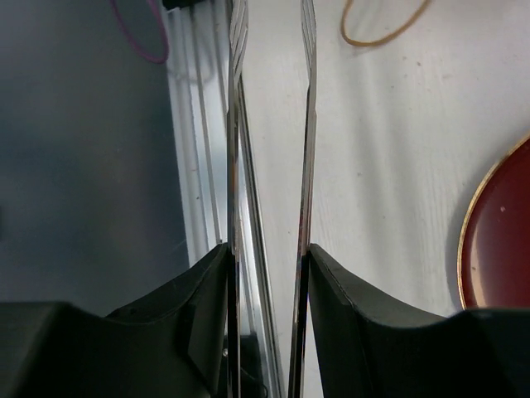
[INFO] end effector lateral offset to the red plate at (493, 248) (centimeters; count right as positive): +21
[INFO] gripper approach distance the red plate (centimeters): 8
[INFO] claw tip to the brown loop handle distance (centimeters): 29
